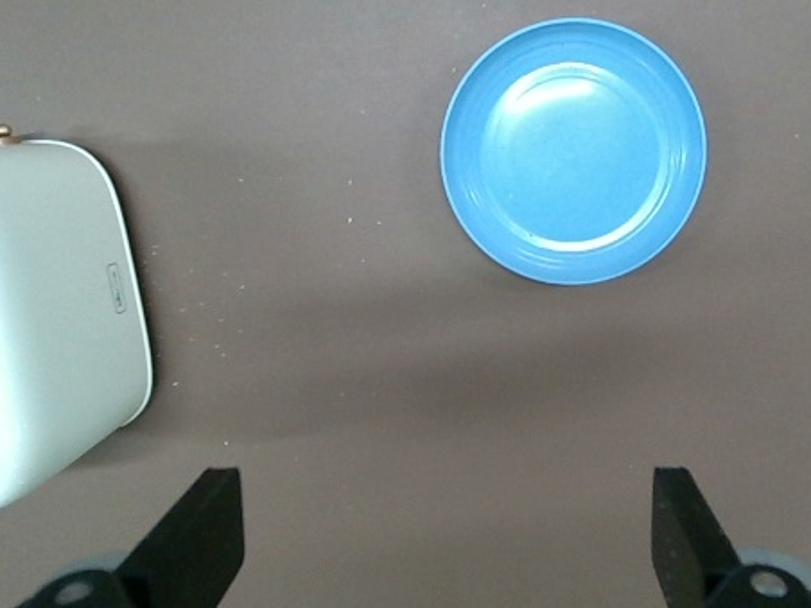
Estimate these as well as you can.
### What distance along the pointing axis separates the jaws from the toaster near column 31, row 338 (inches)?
9.8in more.

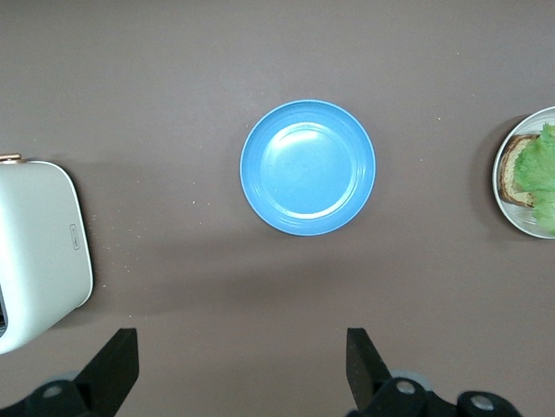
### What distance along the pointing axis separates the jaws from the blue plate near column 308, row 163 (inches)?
14.9in more.

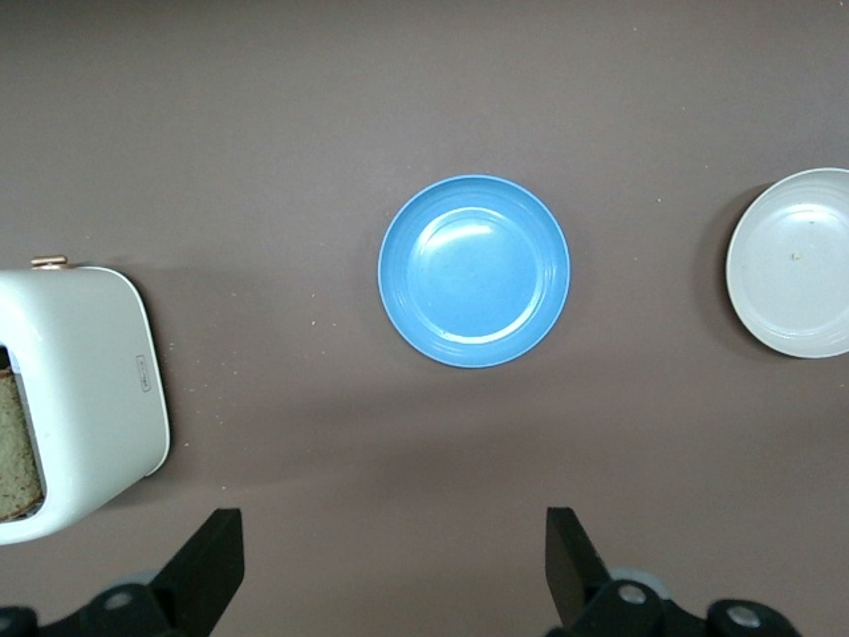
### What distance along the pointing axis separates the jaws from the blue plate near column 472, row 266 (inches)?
15.4in more.

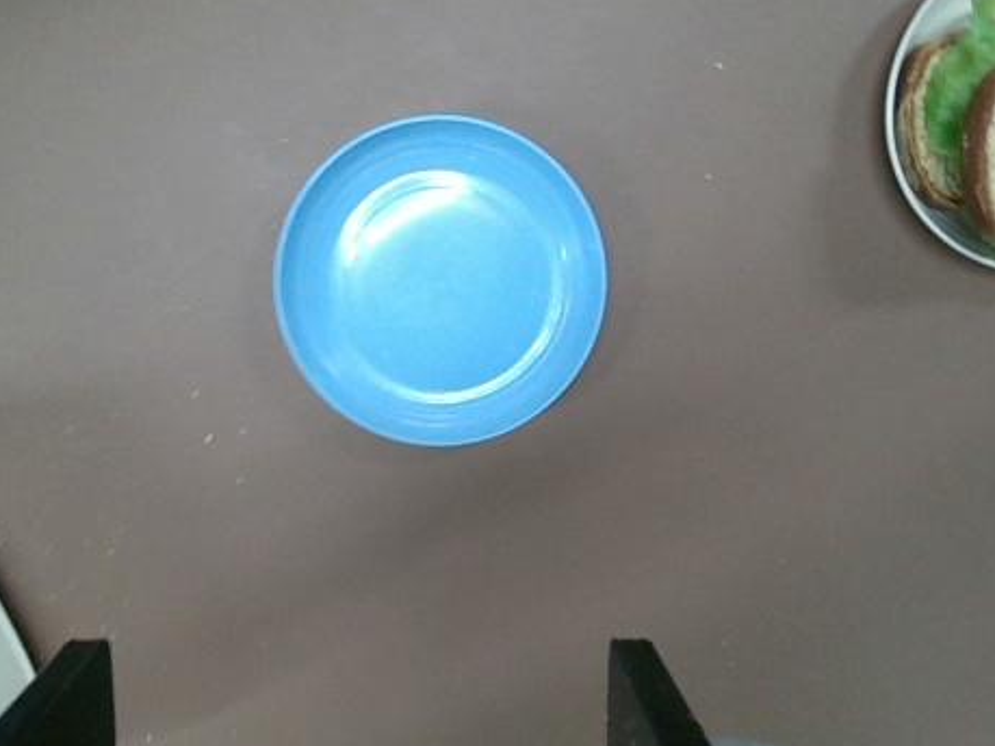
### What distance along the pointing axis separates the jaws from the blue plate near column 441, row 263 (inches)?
14.3in more.

